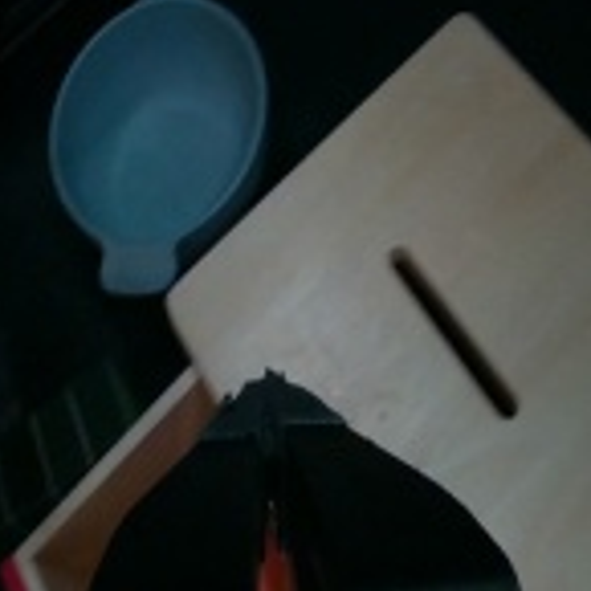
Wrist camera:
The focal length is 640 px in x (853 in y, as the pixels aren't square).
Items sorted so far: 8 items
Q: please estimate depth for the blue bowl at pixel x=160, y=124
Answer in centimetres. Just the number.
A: 38.3
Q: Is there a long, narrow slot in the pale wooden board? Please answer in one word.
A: Yes
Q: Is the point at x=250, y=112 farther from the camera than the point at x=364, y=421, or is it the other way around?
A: point at x=250, y=112
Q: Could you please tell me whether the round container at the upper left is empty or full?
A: It appears to be empty.
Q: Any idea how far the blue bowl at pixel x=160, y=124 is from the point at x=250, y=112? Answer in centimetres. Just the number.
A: 6.5
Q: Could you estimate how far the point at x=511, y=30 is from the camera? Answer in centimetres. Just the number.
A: 38.1
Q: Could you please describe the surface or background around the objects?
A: The objects are against a very dark, dimly lit background.
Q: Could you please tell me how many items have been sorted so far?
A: So far, 8 items have been sorted.
